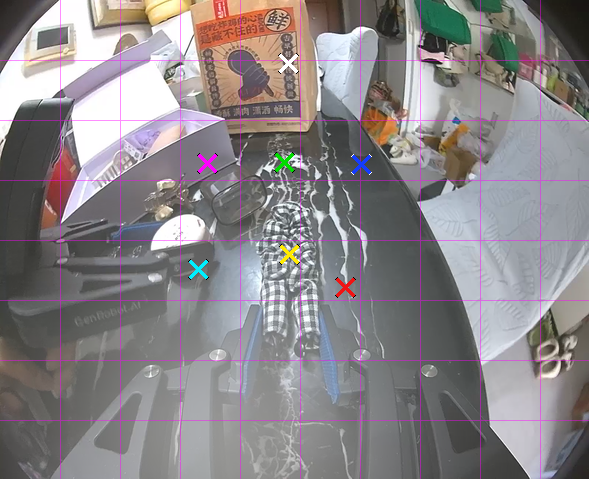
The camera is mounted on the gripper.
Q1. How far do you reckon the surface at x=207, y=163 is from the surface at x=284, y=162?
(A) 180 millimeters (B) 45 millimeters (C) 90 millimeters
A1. C

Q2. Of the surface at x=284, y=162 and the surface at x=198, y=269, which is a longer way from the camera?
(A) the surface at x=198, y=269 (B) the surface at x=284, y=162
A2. B

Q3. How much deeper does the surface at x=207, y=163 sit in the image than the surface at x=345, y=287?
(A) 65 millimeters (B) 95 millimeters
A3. B

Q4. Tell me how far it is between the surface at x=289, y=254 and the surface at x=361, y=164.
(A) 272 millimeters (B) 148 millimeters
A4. B

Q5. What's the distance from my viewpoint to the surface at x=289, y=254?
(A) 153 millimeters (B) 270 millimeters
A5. A

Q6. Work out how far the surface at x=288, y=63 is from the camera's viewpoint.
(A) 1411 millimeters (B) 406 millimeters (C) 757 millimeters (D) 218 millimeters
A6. D

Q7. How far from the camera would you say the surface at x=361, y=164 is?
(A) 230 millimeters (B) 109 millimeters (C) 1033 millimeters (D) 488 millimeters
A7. A

